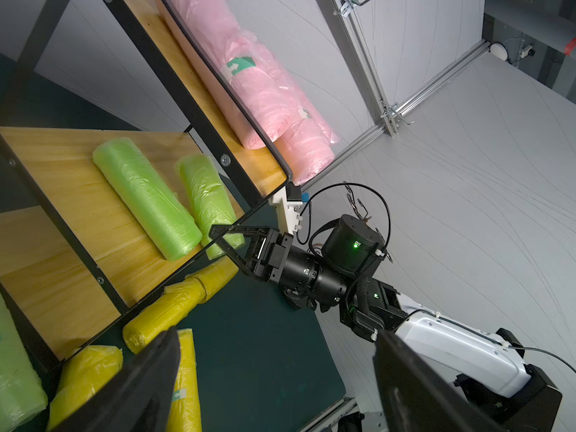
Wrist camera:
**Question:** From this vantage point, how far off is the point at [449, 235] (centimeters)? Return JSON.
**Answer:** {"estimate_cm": 75.8}

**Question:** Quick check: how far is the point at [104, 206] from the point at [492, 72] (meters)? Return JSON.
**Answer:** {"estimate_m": 1.129}

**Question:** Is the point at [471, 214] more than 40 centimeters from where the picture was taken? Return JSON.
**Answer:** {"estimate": true}

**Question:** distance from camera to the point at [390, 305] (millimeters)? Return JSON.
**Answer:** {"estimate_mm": 339}

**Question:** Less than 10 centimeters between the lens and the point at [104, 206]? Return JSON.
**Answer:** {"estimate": false}

